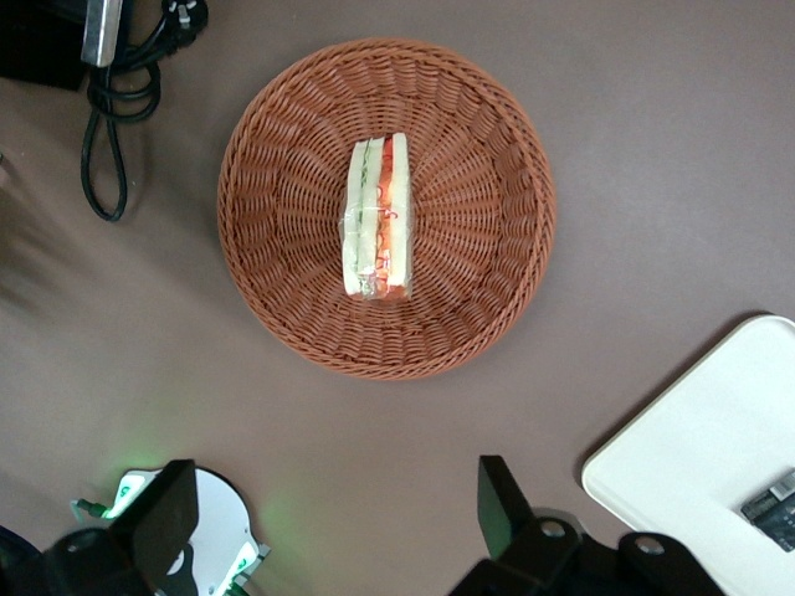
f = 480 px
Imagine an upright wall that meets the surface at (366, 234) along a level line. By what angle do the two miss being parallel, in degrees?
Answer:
47 degrees.
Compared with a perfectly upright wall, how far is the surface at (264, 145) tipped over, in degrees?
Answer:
31 degrees.
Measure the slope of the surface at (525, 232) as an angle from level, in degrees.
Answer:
63 degrees.
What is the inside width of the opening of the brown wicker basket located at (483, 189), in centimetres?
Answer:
27 cm.
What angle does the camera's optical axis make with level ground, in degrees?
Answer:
73 degrees.
